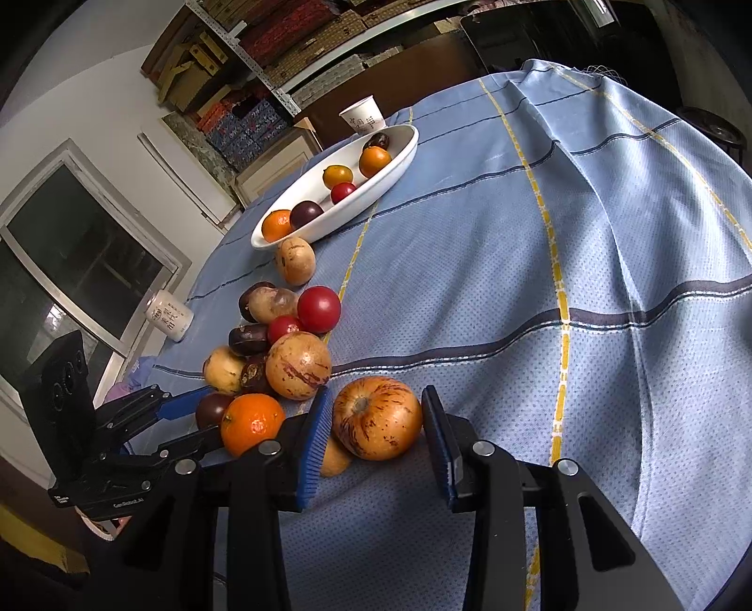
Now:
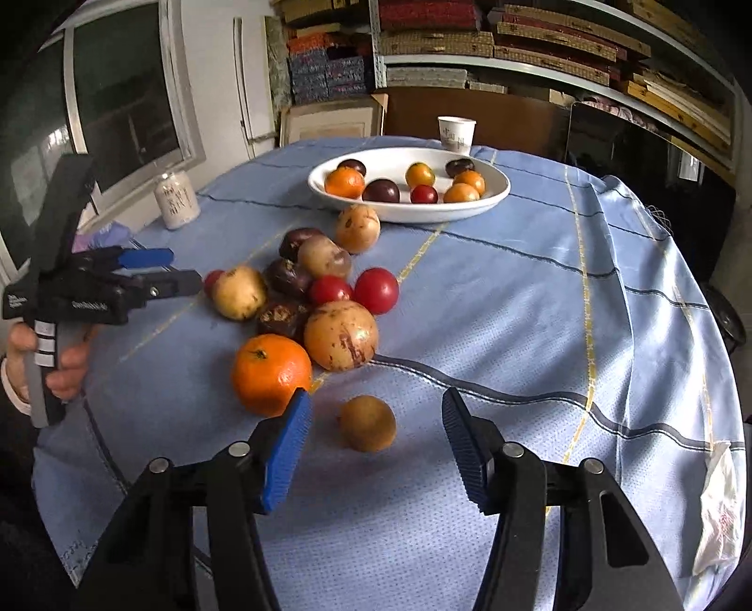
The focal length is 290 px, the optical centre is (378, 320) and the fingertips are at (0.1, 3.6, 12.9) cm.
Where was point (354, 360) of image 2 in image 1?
[308, 383]
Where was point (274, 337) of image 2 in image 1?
[237, 398]
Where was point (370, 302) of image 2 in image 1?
[314, 323]
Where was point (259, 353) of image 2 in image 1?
[226, 419]
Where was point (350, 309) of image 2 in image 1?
[286, 341]
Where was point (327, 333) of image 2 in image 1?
[275, 372]
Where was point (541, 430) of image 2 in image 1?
[525, 375]
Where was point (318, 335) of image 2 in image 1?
[271, 376]
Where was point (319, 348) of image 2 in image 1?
[278, 387]
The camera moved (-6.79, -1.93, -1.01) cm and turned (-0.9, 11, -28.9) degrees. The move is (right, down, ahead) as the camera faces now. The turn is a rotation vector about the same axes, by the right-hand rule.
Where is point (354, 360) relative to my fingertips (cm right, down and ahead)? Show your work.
Same point in image 1: (308, 383)
Lens distortion: small
With the camera's turn undone = (308, 383) rotated by (0.9, -11, 28.9) degrees = (225, 324)
Disparity in x = 225 - 354 = -129 px
Pixels from centre = 225 - 378 = -153 px
Depth = (focal length * move right - pixels from centre * move ahead) / disparity = (290 * (-6.79) - (-153) * (-1.01)) / (-129) = (-1969.1 - 154.53) / (-129) = -2123.63 / (-129) = 16.5 cm
Right of the camera = (x - centre x) * depth / focal length = (354 - 378) * 16.5 / 290 = -1.4 cm
Down from the camera = (y - centre y) * depth / focal length = (360 - 320) * 16.5 / 290 = 2.3 cm
Offset = (right, down, depth) - fingertips = (-1.4, 2.3, 16.5) - (0.1, 3.6, 12.9) = (-1.5, -1.3, 3.6) cm
If I closed now, would that point be between the fingertips? no
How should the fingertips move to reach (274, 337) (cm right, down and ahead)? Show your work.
Same point in image 1: (237, 398)
Lens distortion: too large to triangulate
Estimated depth: about 14.9 cm
Right of the camera: about -5.6 cm
Down from the camera: about 0.9 cm
Offset = (right, down, depth) - fingertips = (-5.6, 0.9, 14.9) - (0.1, 3.6, 12.9) = (-5.7, -2.7, 2.0) cm
If I closed now, would that point be between the fingertips? no
